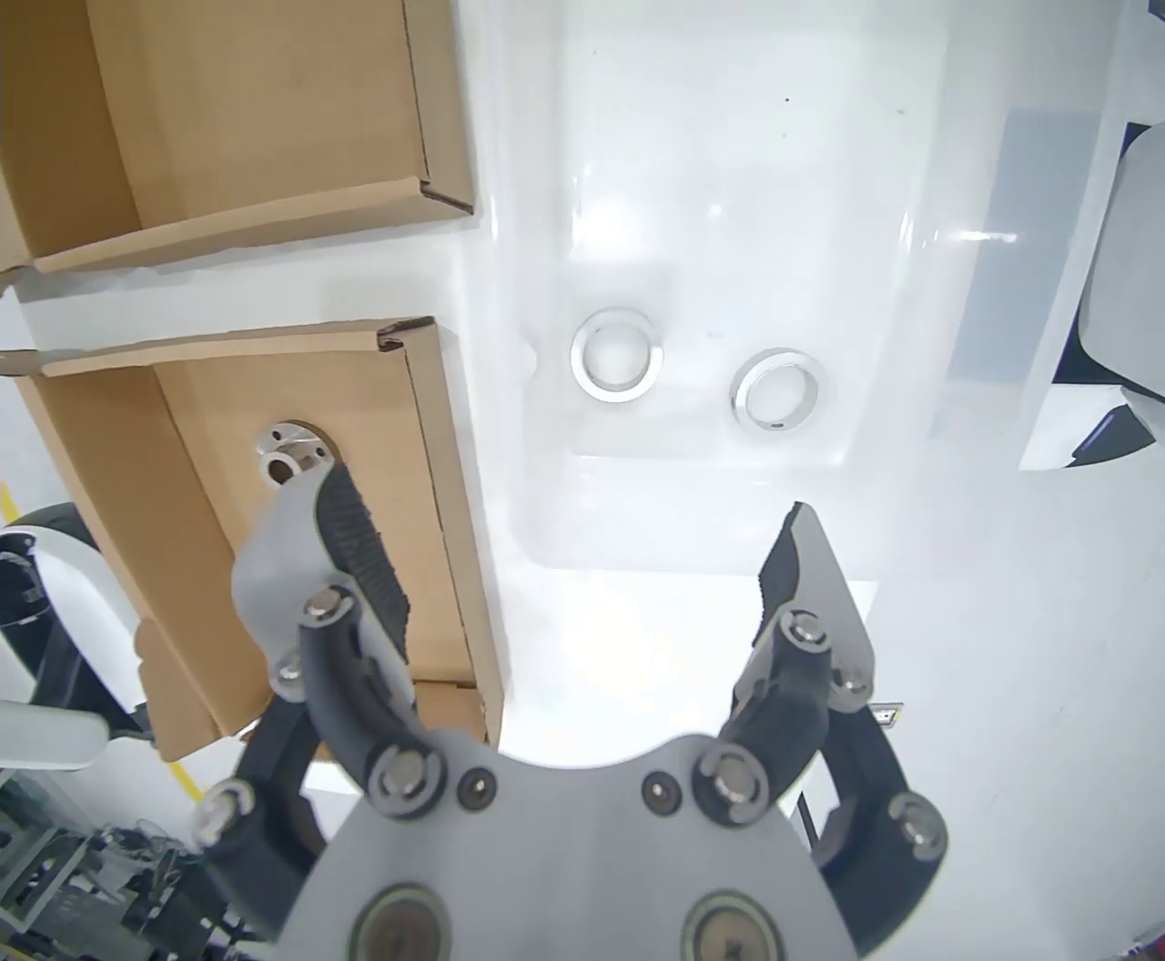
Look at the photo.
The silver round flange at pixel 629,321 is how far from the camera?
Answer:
8.8 inches
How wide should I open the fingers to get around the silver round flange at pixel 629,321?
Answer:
1.9 inches
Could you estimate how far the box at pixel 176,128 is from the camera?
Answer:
8.3 inches
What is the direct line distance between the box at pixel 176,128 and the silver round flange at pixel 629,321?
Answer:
10.5 inches
